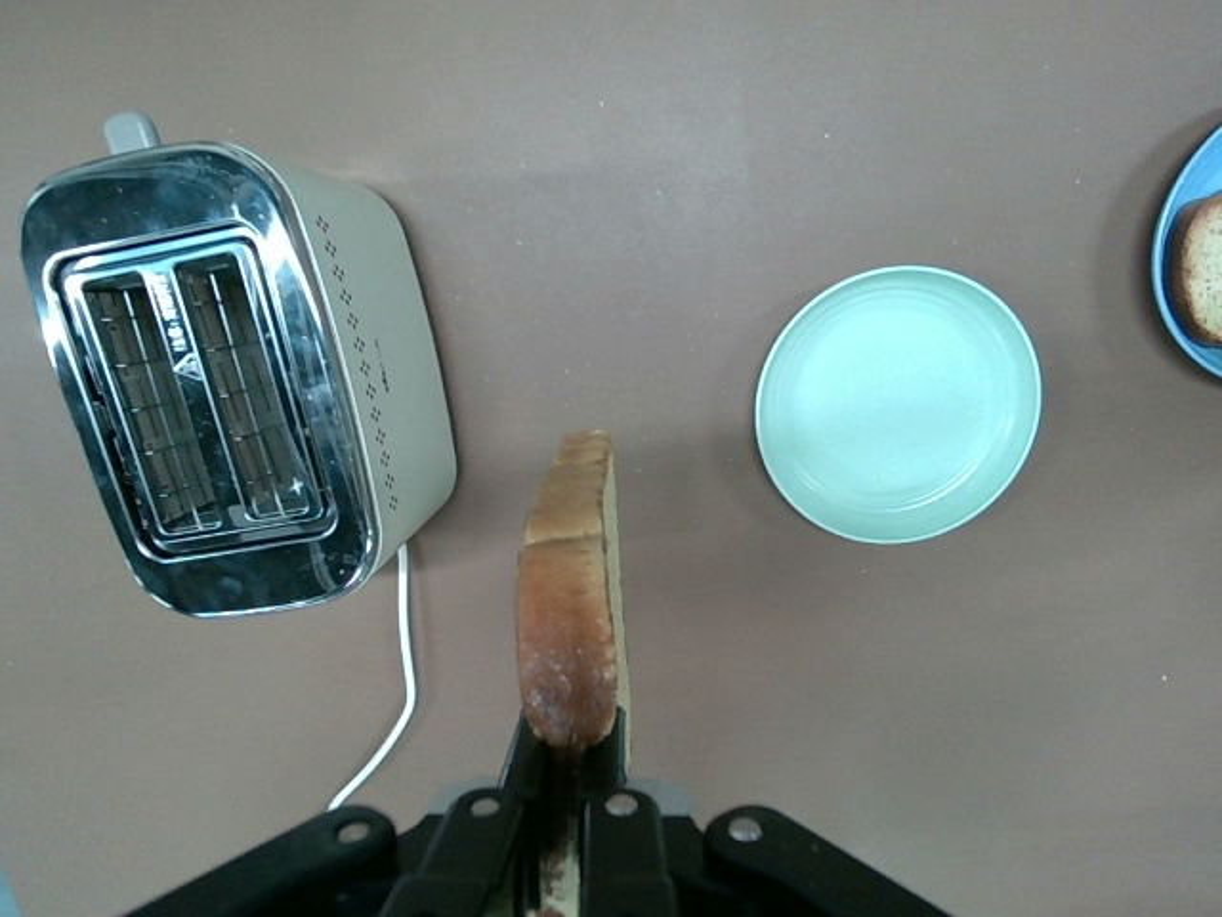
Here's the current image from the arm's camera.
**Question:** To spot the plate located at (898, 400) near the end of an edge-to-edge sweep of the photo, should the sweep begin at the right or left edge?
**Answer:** left

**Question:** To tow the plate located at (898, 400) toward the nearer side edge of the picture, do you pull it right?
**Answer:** yes

